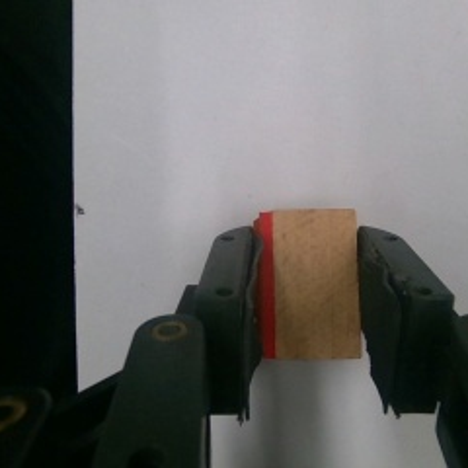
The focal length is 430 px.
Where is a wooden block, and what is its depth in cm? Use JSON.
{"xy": [309, 301], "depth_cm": 8.4}
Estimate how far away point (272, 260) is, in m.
0.08
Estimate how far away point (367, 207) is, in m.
0.12
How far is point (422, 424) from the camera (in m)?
0.11
